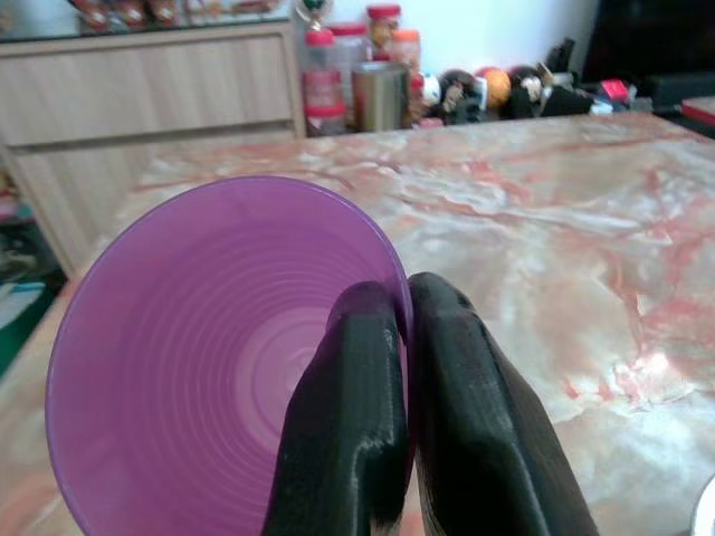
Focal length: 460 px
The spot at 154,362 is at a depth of 12.9 cm.
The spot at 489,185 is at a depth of 58.5 cm.
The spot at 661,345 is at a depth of 34.0 cm.
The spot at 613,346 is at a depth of 34.2 cm.
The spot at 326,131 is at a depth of 113.2 cm.
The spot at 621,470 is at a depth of 26.4 cm.
